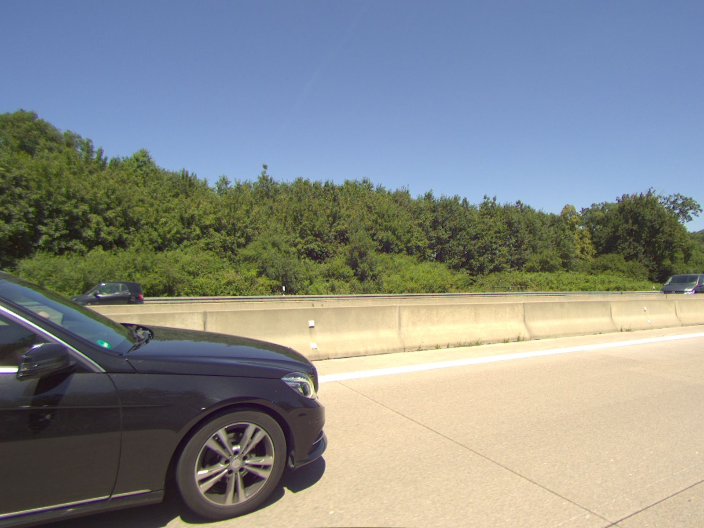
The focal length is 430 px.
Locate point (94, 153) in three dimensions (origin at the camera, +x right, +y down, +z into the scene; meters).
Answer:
(-24.33, -10.05, 41.81)

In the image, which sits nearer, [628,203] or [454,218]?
[454,218]

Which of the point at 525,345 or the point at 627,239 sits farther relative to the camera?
the point at 627,239

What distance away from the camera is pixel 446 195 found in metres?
67.9

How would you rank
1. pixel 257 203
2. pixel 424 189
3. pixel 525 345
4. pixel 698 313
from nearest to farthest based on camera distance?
pixel 525 345 < pixel 698 313 < pixel 257 203 < pixel 424 189

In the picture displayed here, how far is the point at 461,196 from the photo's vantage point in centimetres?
7302

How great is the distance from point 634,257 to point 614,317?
6635 centimetres

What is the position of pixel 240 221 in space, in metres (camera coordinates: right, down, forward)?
(-9.77, -3.57, 38.16)

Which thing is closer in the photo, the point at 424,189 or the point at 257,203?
the point at 257,203

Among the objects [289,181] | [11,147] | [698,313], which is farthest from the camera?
[289,181]

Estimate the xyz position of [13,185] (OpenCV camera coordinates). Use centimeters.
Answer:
(-2171, -488, 2849)

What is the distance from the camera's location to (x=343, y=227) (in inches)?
1644

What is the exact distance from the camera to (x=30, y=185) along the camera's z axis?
28.7 m

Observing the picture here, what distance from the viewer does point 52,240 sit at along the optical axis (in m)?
28.1

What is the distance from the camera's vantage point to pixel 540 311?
10.3 m

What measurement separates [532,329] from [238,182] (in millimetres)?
46960

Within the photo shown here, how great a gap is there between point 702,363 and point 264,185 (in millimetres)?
49914

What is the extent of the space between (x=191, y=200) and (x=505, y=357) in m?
34.7

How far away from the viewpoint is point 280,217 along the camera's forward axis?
3878 centimetres

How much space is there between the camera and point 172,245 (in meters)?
31.8

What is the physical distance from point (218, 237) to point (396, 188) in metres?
33.5

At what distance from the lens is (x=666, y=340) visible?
31.0 feet

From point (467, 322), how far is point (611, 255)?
7050 cm
